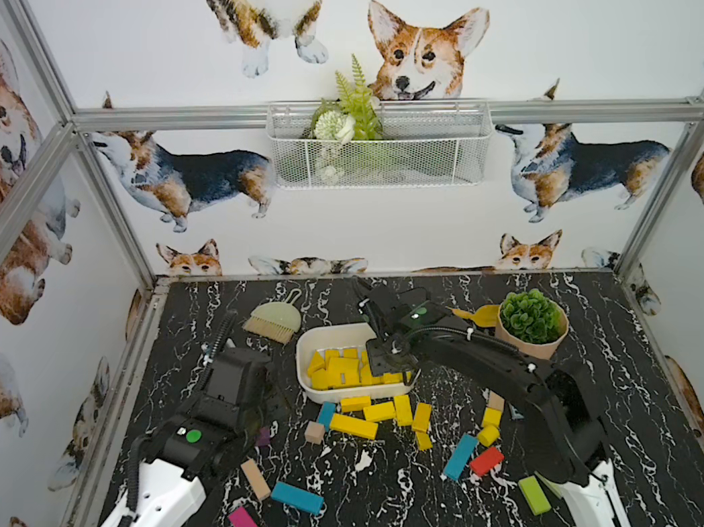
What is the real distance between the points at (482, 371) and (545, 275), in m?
0.718
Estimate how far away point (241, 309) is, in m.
1.184
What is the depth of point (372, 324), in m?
0.799
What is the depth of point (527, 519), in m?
0.863
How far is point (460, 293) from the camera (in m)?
1.213
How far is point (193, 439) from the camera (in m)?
0.527
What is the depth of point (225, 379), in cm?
57.1
